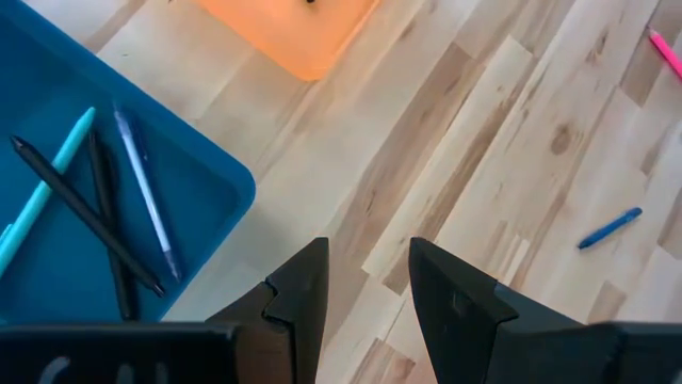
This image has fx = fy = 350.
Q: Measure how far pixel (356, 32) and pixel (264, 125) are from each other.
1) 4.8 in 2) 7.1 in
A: 1)
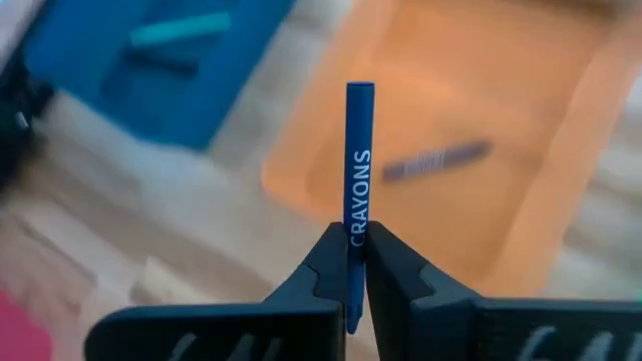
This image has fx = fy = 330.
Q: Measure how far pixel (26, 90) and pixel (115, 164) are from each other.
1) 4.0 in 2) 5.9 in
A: 2)
